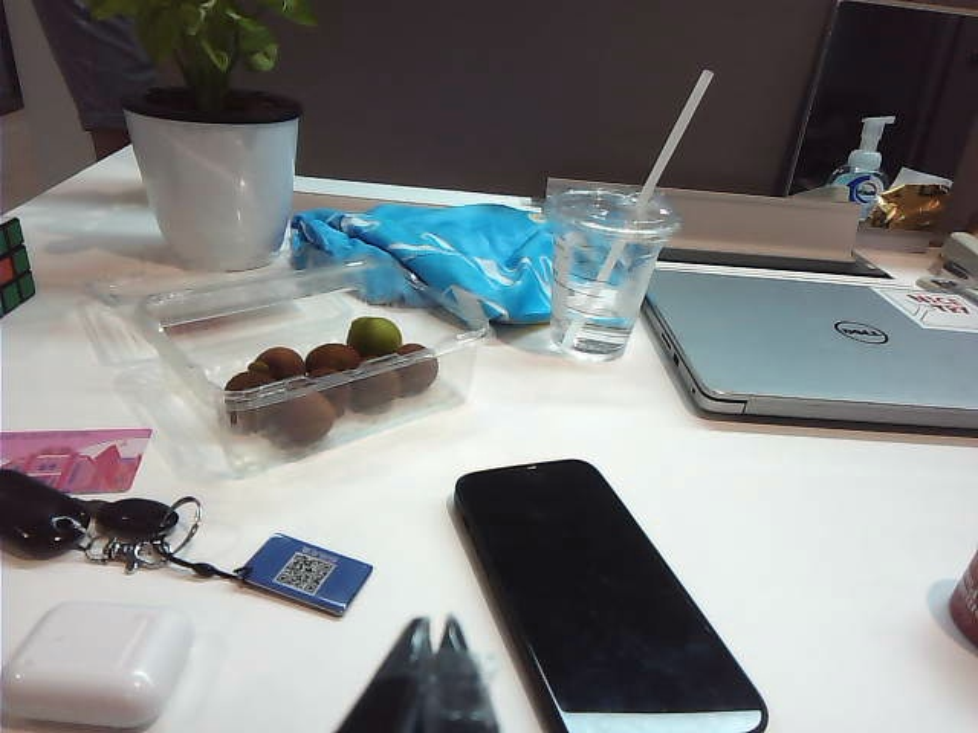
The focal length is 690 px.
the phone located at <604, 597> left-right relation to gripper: right
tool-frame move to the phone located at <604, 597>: 5.2 cm right, 15.1 cm down and 14.9 cm forward
